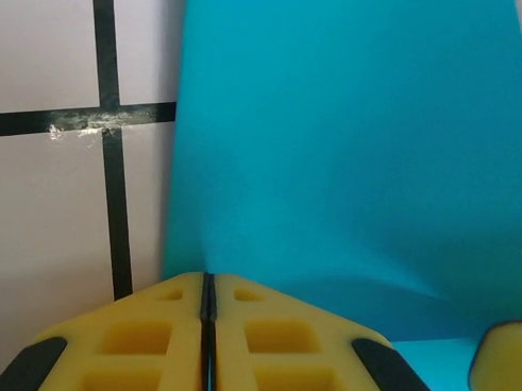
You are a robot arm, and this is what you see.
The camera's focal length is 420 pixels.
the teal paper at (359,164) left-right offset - Right: 4.0cm
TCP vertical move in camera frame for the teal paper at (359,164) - Up
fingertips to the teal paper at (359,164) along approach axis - 2.7cm
